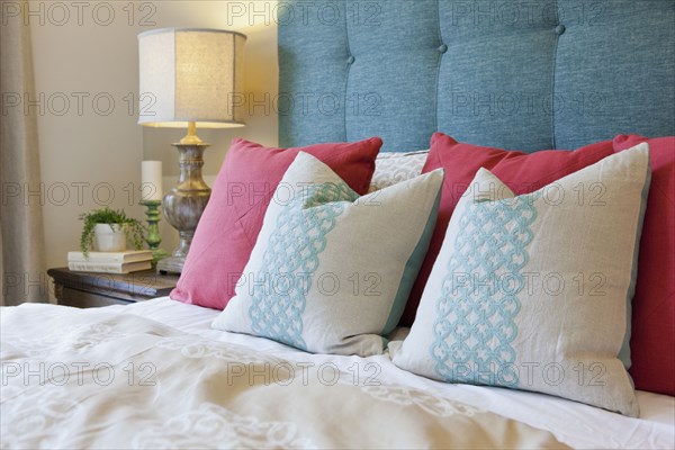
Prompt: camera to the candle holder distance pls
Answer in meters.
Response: 3.42 m

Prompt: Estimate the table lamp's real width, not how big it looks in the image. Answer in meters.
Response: 0.28 m

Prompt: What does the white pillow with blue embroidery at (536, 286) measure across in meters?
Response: 0.47 m

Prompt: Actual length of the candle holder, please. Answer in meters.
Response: 0.21 m

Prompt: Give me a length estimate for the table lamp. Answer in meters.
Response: 0.69 m

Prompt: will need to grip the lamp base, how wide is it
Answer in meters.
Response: 0.12 m

